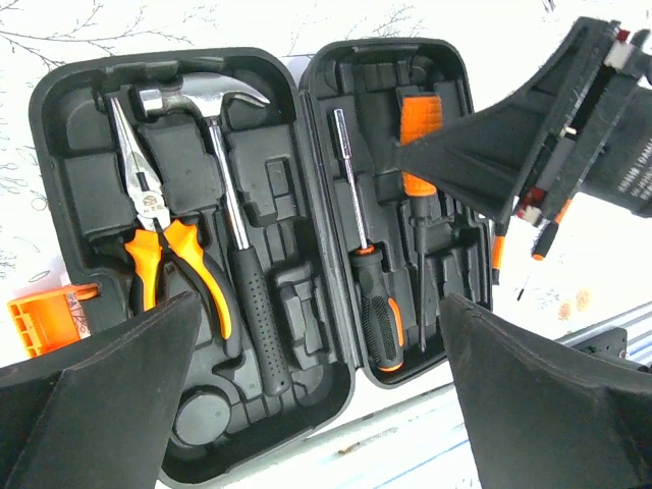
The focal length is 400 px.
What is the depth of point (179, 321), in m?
0.128
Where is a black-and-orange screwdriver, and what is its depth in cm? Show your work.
Position in the image: (381, 315)
Edge pixels: (342, 110), (390, 371)
Apparent size = sqrt((390 - 342)^2 + (371 - 110)^2) = 265 px
True size ≈ 19.6 cm
Depth = focal length * true size / apparent size = 400 * 19.6 / 265 = 29.6 cm
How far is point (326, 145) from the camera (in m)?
0.276
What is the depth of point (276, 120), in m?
0.251
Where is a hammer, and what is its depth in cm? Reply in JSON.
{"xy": [200, 94], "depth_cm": 22.6}
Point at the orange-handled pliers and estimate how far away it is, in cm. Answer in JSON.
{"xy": [161, 236], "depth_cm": 22.7}
